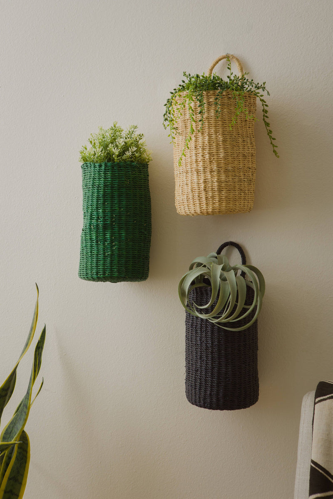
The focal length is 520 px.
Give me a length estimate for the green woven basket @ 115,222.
0.31 m
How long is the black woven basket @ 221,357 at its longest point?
0.40 m
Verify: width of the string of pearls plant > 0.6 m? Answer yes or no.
no
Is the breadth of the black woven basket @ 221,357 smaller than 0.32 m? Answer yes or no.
yes
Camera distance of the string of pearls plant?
1.28 m
